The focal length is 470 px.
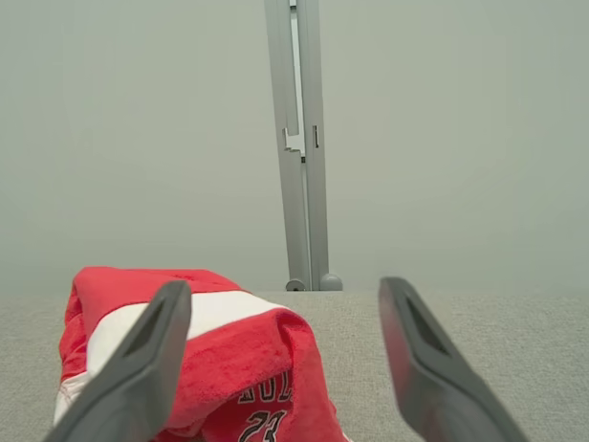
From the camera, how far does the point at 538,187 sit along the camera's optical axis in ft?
2.293

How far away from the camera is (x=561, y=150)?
685 mm

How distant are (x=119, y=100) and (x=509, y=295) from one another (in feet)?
1.987

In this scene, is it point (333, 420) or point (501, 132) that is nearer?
point (333, 420)

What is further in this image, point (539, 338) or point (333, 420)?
point (539, 338)

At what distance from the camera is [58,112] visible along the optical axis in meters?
0.741

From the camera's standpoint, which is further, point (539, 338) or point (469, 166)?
point (469, 166)

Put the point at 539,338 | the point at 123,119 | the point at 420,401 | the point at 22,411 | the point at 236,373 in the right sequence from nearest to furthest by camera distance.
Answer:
the point at 420,401
the point at 236,373
the point at 22,411
the point at 539,338
the point at 123,119

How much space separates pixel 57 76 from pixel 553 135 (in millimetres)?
737

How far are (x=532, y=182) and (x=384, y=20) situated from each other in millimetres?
310

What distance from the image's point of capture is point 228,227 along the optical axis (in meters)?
0.759

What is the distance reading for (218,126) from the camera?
28.60 inches

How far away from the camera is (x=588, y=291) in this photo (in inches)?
18.08

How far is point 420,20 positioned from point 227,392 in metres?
0.619

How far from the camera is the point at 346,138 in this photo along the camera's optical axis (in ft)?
2.341

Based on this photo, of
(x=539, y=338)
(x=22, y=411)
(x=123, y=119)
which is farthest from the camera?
(x=123, y=119)

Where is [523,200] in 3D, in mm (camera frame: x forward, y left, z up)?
(706, -331, 29)

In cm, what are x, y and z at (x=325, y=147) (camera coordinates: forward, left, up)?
(72.0, -4.5, 10.8)

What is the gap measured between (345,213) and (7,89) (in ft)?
1.884

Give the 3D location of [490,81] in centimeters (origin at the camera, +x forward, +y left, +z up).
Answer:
(67.6, -26.7, 19.0)

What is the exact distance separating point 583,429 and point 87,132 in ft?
2.410

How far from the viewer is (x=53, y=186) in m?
0.773

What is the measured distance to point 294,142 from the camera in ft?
2.366
